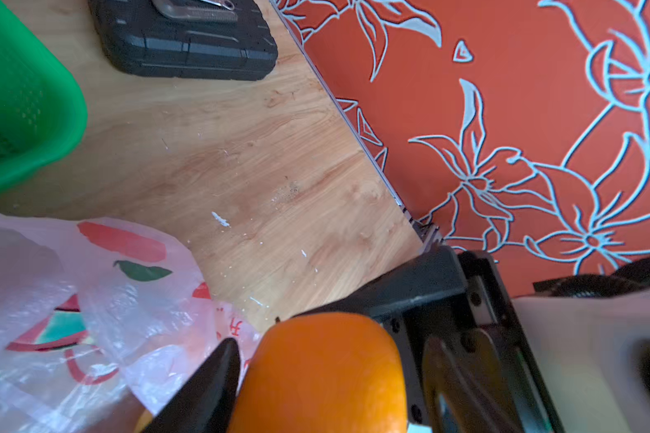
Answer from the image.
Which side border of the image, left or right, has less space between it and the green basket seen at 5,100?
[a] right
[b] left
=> b
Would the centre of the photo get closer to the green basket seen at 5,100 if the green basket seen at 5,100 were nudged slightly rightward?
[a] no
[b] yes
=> b
